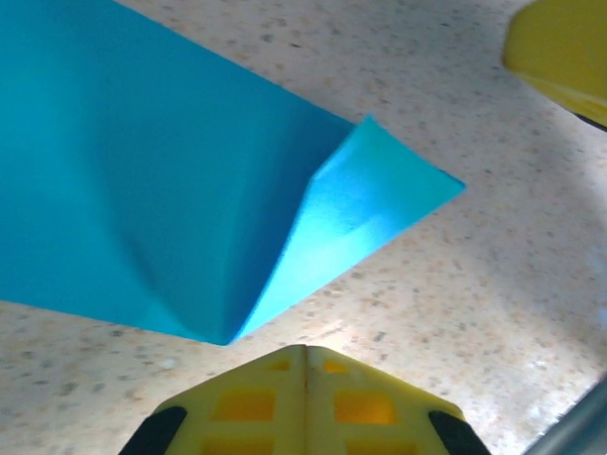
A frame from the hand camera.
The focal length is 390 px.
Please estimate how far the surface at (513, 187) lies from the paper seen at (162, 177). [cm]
17.8 cm.
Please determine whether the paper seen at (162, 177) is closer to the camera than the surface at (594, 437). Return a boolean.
True
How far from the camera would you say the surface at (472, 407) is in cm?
18.7 cm.
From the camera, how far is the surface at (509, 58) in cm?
10.6 cm.
